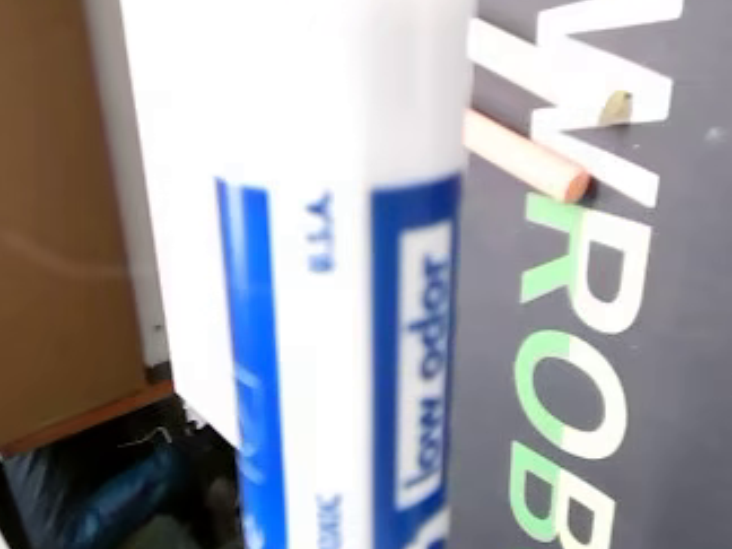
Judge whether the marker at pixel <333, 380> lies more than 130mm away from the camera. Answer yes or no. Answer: No.
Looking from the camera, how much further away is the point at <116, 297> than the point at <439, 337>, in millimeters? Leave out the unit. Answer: 450
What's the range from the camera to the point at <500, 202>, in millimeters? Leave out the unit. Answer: 221
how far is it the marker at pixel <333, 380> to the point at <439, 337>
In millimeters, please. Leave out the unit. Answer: 10
